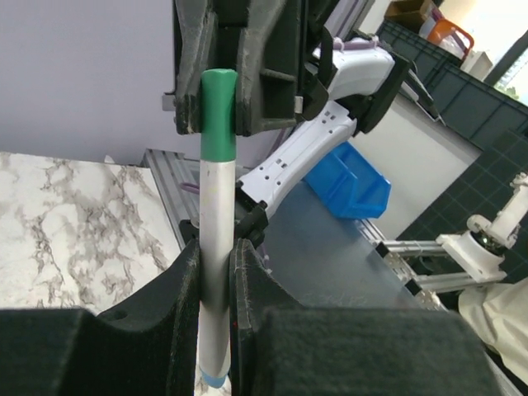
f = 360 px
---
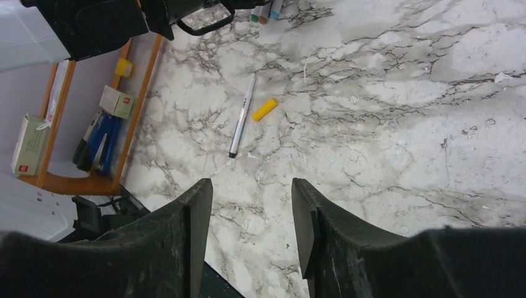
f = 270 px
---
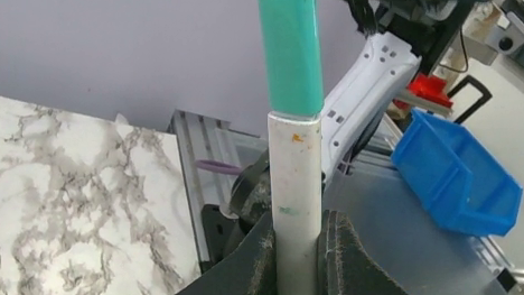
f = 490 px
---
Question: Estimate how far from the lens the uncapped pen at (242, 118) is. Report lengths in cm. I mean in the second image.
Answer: 39.0

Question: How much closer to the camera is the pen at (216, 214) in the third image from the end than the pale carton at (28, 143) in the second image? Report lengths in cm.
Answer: 39.0

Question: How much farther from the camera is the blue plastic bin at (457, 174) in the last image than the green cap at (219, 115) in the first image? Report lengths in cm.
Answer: 69.5

